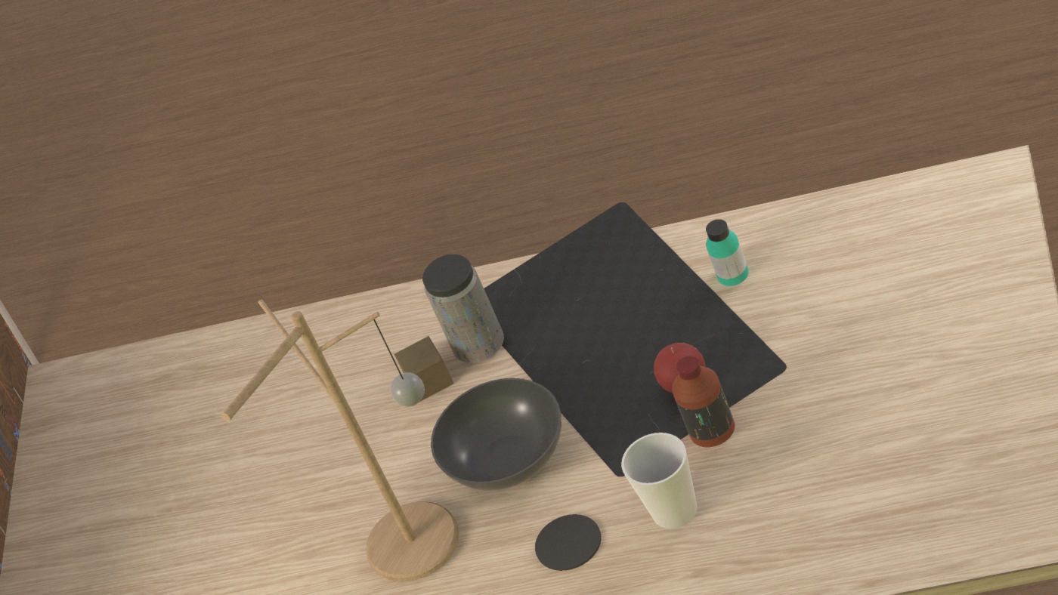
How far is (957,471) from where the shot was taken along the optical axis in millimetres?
3798

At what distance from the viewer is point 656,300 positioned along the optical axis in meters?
4.152

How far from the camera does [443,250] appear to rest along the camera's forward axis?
5.307m

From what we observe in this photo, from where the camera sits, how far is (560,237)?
5.244 metres

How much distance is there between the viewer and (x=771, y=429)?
3.935 meters

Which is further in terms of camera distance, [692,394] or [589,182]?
[589,182]

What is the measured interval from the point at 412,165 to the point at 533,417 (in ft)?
4.936

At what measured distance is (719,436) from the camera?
12.899 ft

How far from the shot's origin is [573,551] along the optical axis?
3.886 m

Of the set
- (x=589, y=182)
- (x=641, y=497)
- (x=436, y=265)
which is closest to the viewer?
(x=641, y=497)

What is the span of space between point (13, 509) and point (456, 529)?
2.268 ft

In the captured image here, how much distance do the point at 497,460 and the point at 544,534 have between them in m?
0.158

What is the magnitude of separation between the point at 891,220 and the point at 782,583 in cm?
61.8

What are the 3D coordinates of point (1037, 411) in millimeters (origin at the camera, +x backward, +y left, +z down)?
(-3826, -646, 146)

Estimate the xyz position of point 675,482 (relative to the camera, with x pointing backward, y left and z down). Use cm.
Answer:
(-379.7, -18.5, 23.3)

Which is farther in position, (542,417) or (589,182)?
(589,182)

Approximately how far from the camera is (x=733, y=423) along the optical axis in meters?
3.949

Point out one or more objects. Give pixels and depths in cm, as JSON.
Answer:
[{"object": "cup", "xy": [661, 478], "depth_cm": 388.7}, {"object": "coaster", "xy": [567, 542], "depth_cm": 389.9}]
